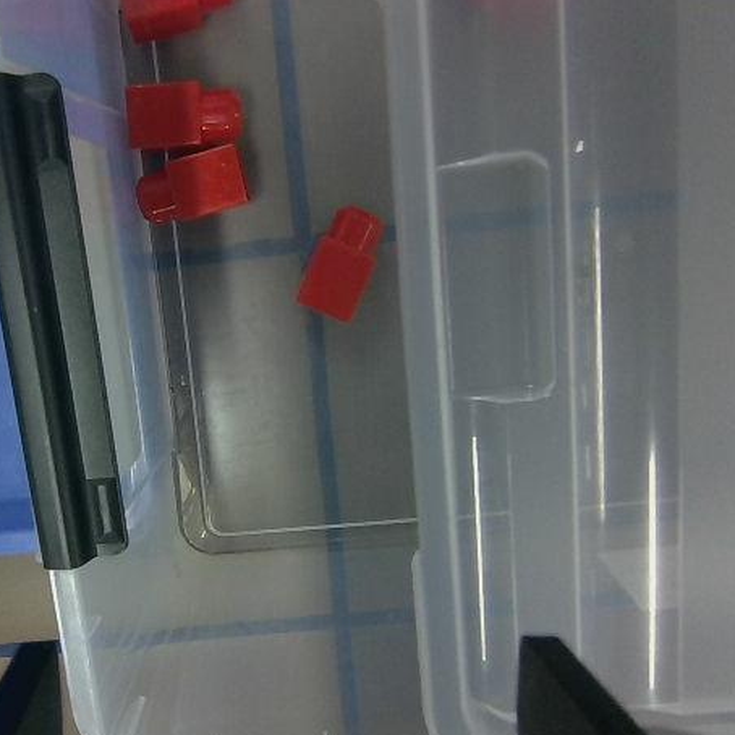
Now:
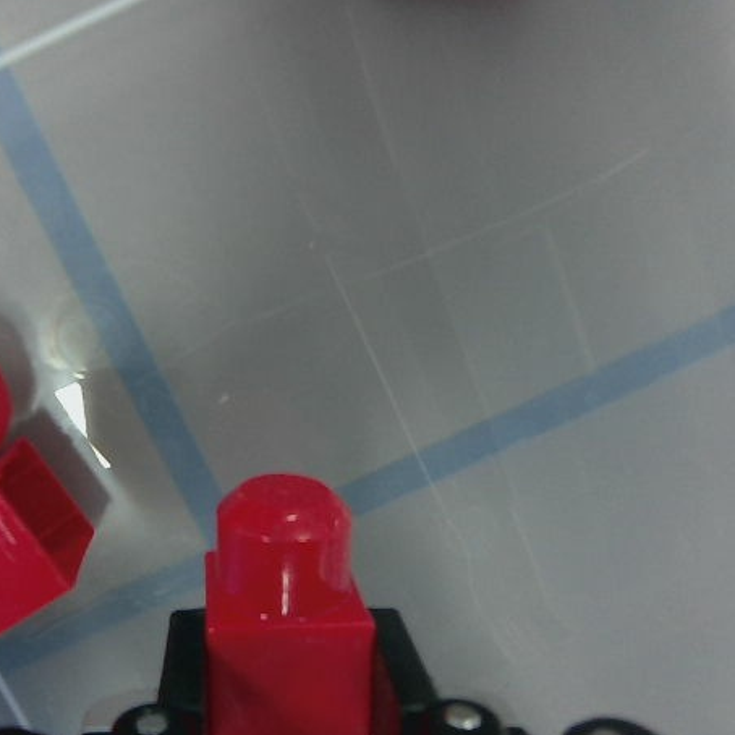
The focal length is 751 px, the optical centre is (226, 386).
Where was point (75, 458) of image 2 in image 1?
[252, 171]
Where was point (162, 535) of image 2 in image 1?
[276, 222]
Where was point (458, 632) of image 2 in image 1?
[393, 320]
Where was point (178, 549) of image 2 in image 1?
[281, 232]
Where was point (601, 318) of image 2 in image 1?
[506, 189]
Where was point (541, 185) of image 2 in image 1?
[498, 118]
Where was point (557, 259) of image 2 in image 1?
[494, 155]
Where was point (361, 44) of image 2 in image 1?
[440, 29]
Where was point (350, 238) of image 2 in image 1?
[407, 113]
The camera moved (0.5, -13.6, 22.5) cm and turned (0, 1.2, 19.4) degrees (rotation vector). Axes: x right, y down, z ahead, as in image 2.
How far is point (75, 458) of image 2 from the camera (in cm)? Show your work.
In image 1: (252, 171)
Lens distortion: small
Corrected for the turn = (252, 171) rotated by (0, -1.2, -19.4) degrees = (164, 177)
Disparity in y = 177 − 458 = -281 px
Pixels from centre = 177 − 386 = -209 px
Depth = (focal length × move down − pixels from centre × move ahead) ÷ disparity = (751 × (-13.6) − (-209) × 22.5) ÷ (-281) = (-10213.6 − (-4702.5)) ÷ (-281) = -5511.1 ÷ (-281) = 19.6 cm
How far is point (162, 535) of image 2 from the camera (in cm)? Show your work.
In image 1: (276, 222)
Lens distortion: small
Corrected for the turn = (276, 222) rotated by (0, -1.2, -19.4) degrees = (203, 217)
Disparity in y = 217 − 535 = -318 px
Pixels from centre = 217 − 386 = -169 px
Depth = (focal length × move down − pixels from centre × move ahead) ÷ disparity = (751 × (-13.6) − (-169) × 22.5) ÷ (-318) = (-10213.6 − (-3802.5)) ÷ (-318) = -6411.1 ÷ (-318) = 20.2 cm
